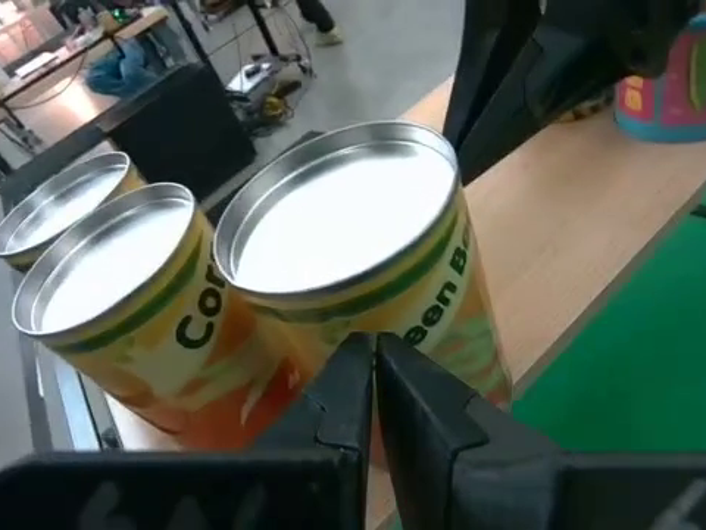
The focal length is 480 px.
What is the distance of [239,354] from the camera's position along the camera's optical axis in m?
0.16

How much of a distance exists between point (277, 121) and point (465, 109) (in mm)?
2996

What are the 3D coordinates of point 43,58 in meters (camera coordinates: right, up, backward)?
(-1.570, 1.048, -2.326)

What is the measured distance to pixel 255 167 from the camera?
262.7 centimetres

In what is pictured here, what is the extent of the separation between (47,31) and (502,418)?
4113 mm

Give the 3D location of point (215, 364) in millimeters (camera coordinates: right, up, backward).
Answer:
(-45, -33, -154)

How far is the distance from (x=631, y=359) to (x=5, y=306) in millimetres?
3088

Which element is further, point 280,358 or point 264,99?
point 264,99

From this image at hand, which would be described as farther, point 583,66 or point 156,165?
point 156,165

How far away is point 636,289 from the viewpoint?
0.36m

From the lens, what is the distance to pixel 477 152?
167 millimetres

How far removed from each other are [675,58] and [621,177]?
0.05 meters

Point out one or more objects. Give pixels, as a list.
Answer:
- green-banded can (347, 252)

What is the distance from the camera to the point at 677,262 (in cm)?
36.1

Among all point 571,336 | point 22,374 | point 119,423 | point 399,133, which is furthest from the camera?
point 22,374

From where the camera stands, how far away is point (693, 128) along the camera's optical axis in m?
0.23

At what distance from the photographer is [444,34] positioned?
302.0cm

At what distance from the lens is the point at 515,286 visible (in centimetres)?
21.0
